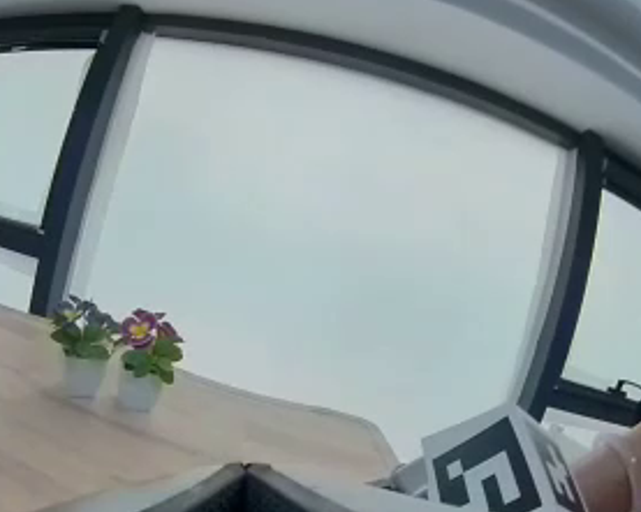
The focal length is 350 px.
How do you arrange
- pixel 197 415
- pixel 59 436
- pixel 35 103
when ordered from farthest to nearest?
1. pixel 35 103
2. pixel 197 415
3. pixel 59 436

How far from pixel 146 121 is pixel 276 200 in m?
0.525

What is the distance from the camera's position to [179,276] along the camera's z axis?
103.7 cm

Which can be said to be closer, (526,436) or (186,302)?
(526,436)

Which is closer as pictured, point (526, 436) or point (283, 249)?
point (526, 436)

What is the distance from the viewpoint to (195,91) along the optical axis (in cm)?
107.9

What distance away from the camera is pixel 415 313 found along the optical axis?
3.612 ft

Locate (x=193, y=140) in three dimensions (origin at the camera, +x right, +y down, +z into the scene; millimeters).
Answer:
(-398, -387, 1067)

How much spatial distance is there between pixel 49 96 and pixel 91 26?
301 millimetres

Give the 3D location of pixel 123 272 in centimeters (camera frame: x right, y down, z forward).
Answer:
(-63.9, 4.3, 102.2)

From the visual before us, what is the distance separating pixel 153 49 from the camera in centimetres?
107.5

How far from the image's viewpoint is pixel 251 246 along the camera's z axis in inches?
41.86

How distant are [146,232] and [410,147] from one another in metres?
0.891

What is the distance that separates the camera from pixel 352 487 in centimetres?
8.4

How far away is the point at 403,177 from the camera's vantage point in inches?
44.23

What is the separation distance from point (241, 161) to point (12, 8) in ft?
3.885

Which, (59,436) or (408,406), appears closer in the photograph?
(59,436)

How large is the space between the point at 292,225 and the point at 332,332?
0.350m

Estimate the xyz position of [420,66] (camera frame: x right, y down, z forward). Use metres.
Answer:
(0.338, -0.614, 1.105)

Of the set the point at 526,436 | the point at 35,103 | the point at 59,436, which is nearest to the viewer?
the point at 526,436

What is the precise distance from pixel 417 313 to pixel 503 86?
0.786 meters

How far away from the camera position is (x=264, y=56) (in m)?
1.109

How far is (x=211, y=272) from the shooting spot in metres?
1.047
